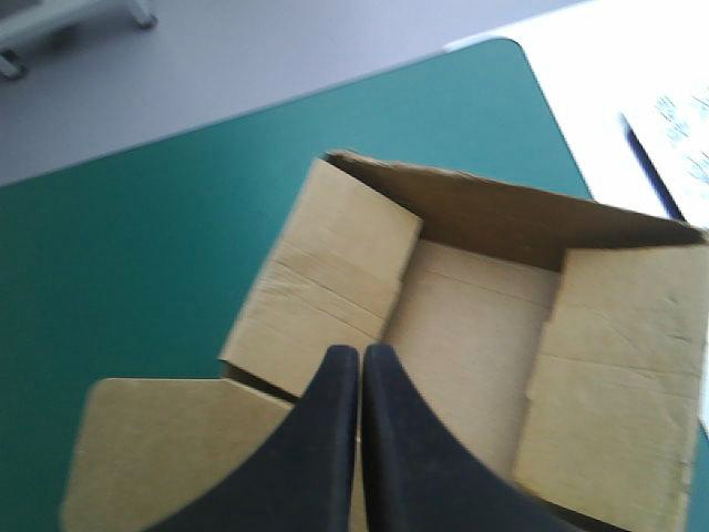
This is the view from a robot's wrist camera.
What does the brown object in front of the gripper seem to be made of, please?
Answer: It seems to be made of cardboard.
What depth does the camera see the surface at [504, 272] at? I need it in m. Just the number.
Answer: 0.484
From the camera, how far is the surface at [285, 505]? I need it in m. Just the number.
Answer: 0.063
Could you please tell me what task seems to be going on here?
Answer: Possibly handling or closing box flaps
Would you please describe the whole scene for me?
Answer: An open, seemingly empty brown box with its flaps spread sits on a dark green surface. The dark tips of a gripper reach in from the bottom of the view. Behind the green surface is a grey area, with something white on the right.
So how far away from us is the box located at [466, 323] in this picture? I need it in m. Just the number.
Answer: 0.471
